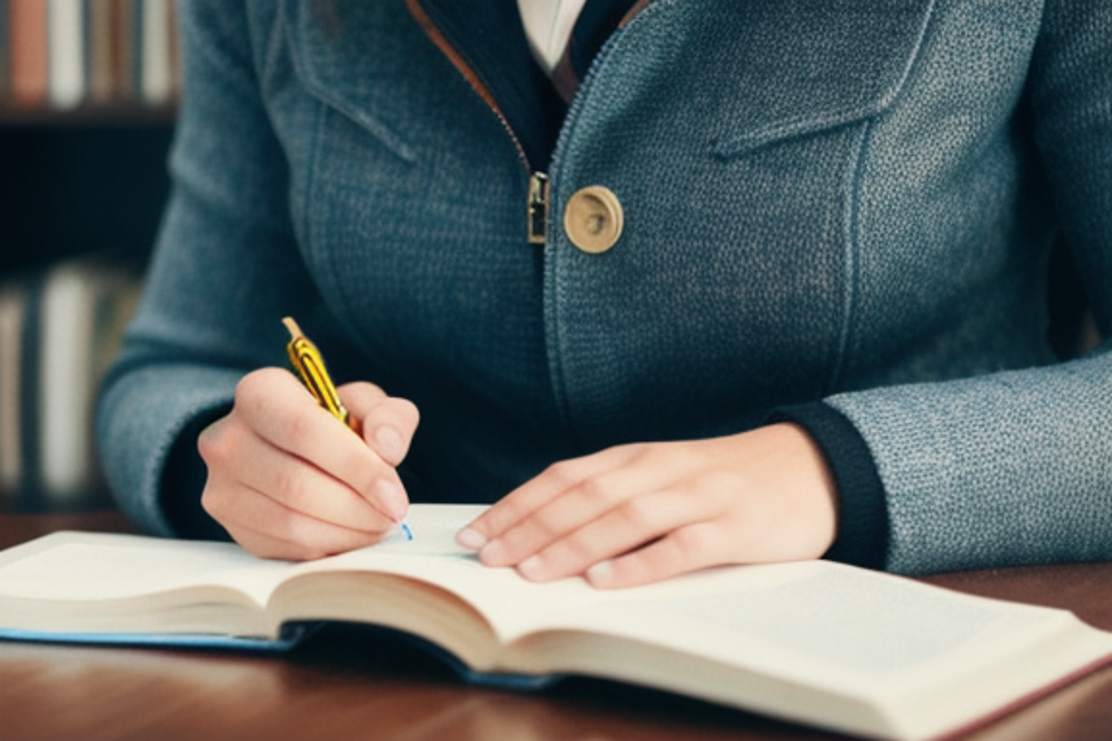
The depth of the spot at pixel x=605, y=130 is 108 cm.
The yellow ballpoint pen @ x=321, y=383 has a depth from the camera of 98 cm.
From where the picture was taken, the spot at pixel x=1008, y=263 is about 119 cm away.
